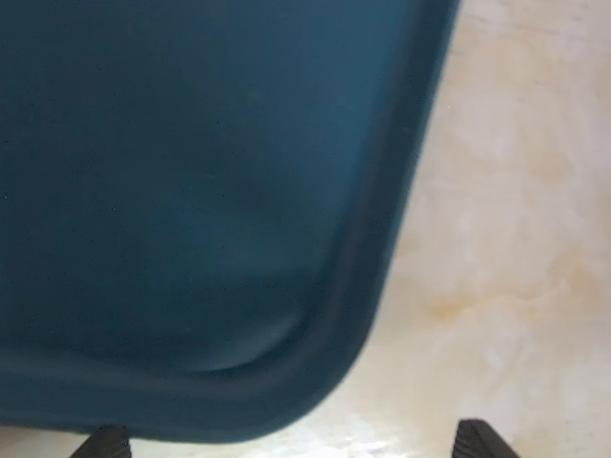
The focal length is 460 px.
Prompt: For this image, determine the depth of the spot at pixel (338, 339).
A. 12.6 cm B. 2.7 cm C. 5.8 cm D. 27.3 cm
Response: A

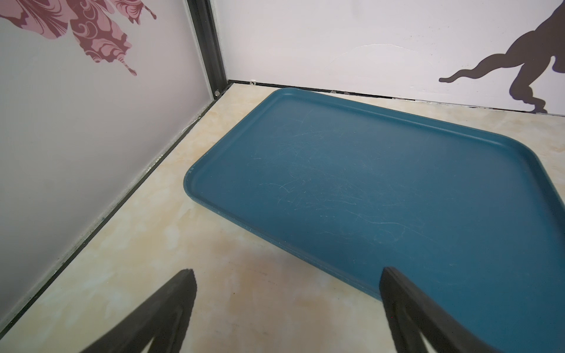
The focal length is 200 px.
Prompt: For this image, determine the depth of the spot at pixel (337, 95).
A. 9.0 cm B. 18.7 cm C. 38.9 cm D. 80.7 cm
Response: C

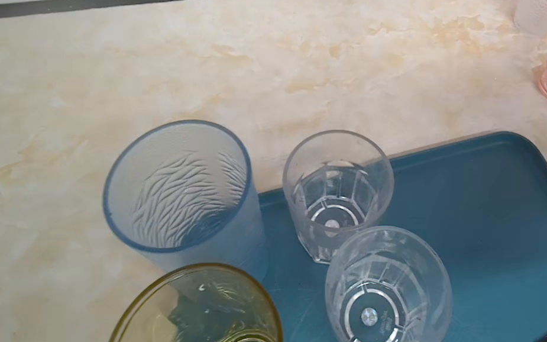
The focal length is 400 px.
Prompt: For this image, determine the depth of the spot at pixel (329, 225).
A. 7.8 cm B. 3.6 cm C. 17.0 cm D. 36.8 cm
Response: D

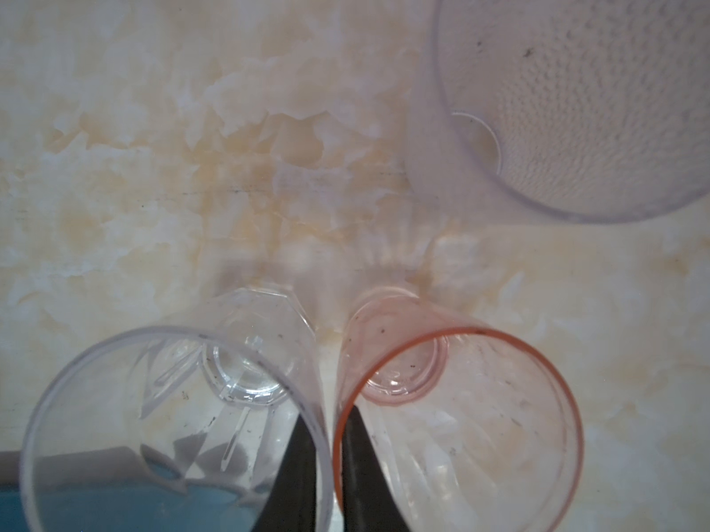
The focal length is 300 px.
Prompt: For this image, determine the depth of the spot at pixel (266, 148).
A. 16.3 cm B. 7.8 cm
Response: A

